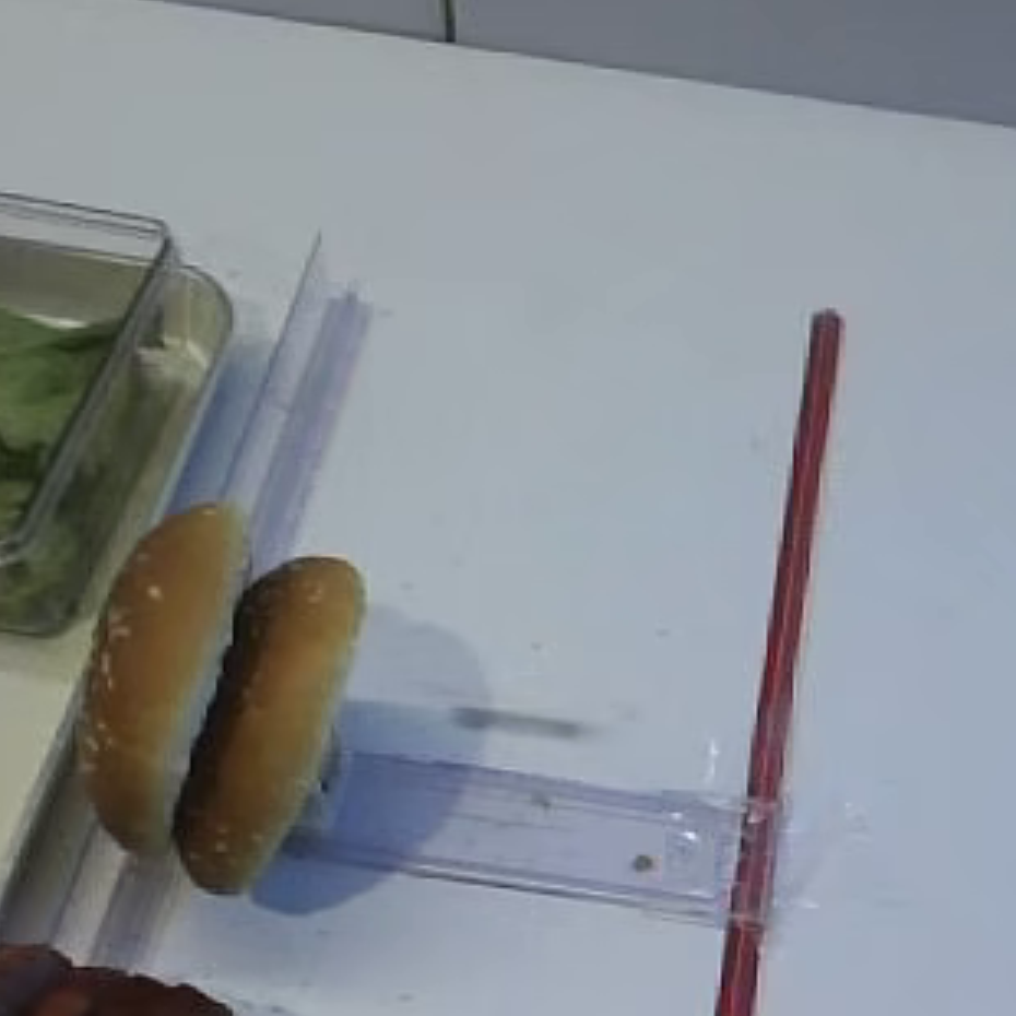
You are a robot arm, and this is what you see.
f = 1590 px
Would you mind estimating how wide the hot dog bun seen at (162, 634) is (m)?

Approximately 0.029 meters.

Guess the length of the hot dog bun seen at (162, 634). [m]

Approximately 0.080 meters.

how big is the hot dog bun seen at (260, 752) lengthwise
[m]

Approximately 0.087 meters.

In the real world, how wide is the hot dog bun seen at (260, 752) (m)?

Approximately 0.029 meters.

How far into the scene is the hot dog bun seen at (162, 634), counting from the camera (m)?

Approximately 0.370 meters.

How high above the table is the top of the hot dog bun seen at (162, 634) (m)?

Approximately 0.102 meters.

